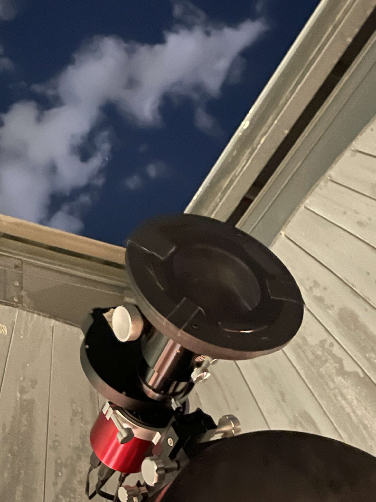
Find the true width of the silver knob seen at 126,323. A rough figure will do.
4 cm.

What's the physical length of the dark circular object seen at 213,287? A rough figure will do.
21 cm.

